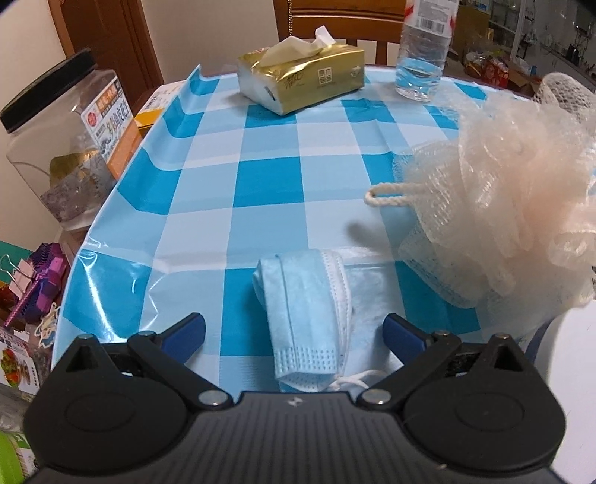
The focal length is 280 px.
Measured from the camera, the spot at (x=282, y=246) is seven inches away.
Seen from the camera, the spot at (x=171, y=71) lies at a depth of sixty-one inches.
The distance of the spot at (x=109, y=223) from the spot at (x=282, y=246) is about five inches.
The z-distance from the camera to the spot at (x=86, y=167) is seven inches.
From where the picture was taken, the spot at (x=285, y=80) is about ten inches away.
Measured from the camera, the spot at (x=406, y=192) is five inches away.
